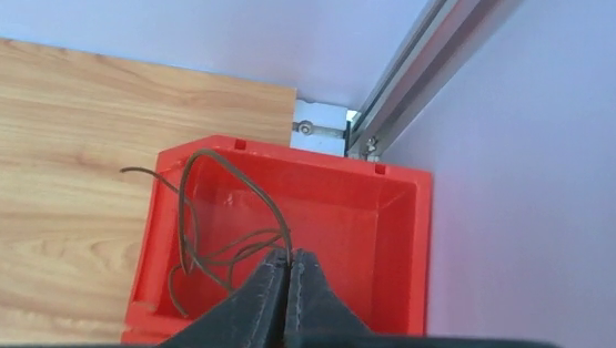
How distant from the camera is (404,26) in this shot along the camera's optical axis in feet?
1.018

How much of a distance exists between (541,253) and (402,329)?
121 mm

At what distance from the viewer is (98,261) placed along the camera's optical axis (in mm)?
332

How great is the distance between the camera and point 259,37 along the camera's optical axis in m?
0.338

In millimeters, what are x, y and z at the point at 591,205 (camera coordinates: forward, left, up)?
(168, -100, -11)

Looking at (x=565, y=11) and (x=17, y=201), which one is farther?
(x=17, y=201)

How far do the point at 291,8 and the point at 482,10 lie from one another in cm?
11.4

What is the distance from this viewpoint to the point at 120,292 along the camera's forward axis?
328mm

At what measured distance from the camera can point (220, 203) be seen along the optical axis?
0.357 m

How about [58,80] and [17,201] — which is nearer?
[17,201]

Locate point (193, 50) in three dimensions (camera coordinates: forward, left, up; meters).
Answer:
(0.363, 0.086, 0.092)

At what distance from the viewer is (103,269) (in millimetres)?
331

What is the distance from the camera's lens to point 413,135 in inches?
13.87

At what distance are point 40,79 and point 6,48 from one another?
37mm

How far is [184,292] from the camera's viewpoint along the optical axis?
314mm

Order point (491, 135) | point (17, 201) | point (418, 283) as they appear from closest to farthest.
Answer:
point (491, 135), point (418, 283), point (17, 201)

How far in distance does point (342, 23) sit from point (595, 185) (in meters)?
0.195
